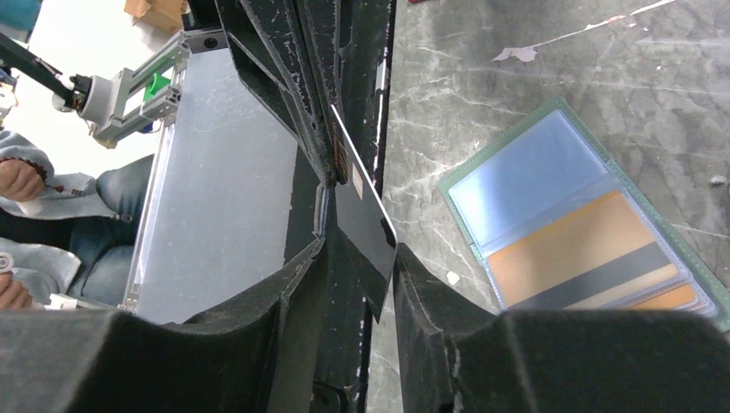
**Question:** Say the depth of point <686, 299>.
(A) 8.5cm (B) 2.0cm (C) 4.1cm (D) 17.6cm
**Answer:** (D)

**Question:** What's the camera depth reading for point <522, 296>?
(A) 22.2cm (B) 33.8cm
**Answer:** (A)

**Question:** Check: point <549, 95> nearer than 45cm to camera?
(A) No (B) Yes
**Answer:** (B)

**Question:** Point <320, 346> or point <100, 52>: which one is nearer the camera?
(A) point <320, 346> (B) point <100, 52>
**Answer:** (A)

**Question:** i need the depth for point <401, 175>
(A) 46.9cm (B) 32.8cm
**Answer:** (B)

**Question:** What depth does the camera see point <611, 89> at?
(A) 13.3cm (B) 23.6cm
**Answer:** (B)

